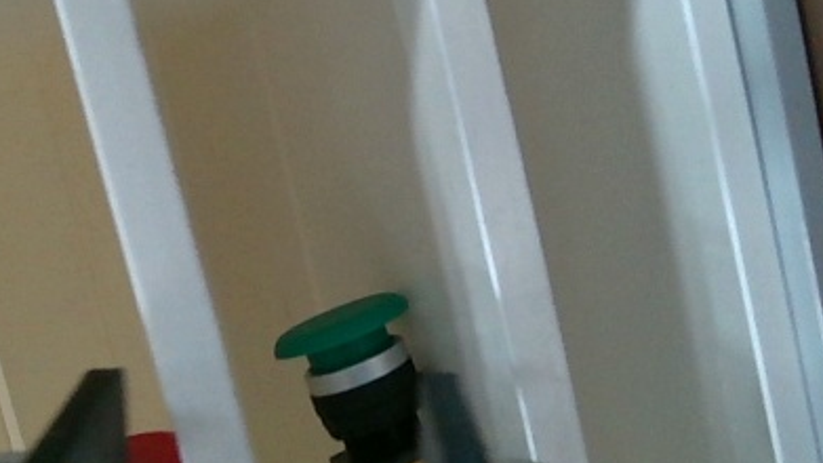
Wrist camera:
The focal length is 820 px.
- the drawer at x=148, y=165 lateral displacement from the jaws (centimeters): left 2
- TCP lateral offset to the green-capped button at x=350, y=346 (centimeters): right 2
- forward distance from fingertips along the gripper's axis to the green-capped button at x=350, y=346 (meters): 0.05
